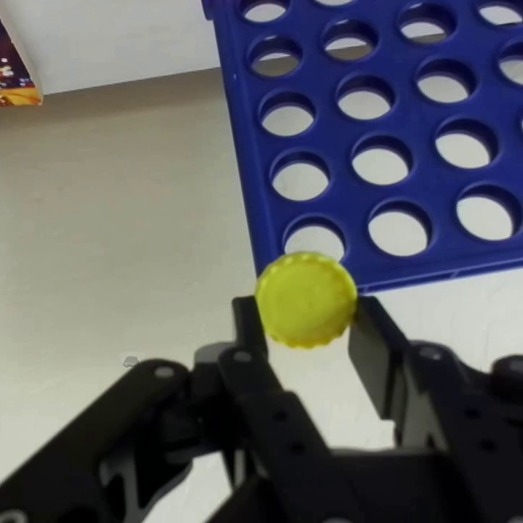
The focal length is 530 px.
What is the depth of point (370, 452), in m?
0.097
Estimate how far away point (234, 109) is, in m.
0.234
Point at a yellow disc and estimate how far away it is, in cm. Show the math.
Pixel: (306, 289)
Opposite edges: (293, 253), (321, 344)
Span in the image = √((321 - 293)² + (344 - 253)²) = 95 px
Physical span ≈ 2.9 cm
Distance from the camera = focal length · physical span / span in the image = 530 · 2.9 / 95 = 16.2 cm
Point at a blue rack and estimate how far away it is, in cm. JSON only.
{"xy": [461, 55], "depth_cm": 22.8}
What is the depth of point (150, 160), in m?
0.467
